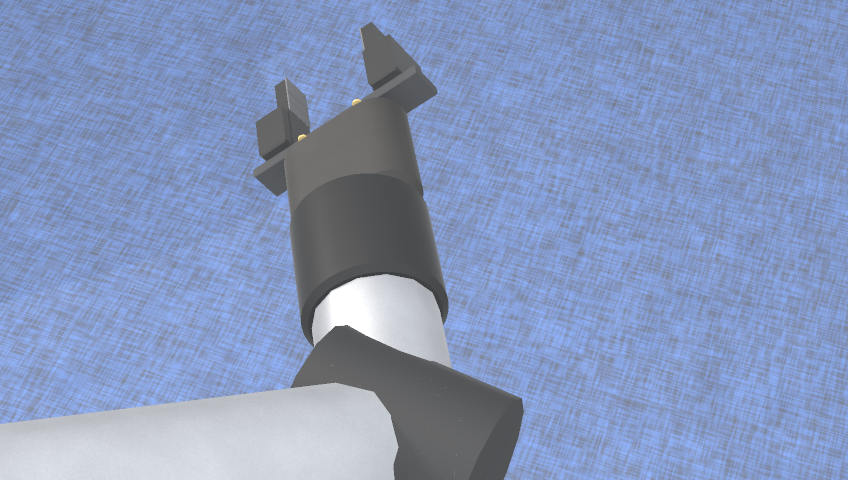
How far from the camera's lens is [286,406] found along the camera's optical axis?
1.908 ft

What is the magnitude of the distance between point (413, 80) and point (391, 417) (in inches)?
8.37

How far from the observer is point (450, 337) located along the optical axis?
6.887ft

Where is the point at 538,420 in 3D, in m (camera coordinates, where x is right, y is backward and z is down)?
(0.149, -2.021, 0.235)

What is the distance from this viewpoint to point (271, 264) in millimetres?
2173

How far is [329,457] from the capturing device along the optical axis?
579mm

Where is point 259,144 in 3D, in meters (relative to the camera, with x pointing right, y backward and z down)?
(-0.084, -0.792, -0.049)

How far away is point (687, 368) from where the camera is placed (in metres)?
2.069

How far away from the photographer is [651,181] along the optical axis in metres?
2.263

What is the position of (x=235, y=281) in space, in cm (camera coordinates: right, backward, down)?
(-26.2, -215.6, 5.8)

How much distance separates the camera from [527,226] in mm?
2214

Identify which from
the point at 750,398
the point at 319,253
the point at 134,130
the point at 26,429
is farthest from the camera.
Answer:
the point at 134,130

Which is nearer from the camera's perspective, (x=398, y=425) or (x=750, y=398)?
(x=398, y=425)

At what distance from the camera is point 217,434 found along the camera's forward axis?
0.553 metres

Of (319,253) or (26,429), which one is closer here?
(26,429)

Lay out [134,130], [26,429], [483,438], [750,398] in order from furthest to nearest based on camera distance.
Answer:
[134,130] > [750,398] > [483,438] > [26,429]

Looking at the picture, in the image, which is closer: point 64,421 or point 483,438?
point 64,421

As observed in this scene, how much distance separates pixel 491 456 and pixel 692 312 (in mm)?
1542

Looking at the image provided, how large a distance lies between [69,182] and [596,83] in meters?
0.805

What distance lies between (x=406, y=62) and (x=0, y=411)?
1400 mm

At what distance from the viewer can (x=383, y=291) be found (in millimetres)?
662

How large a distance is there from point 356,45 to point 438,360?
5.974 feet

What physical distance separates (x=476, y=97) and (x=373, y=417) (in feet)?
5.871
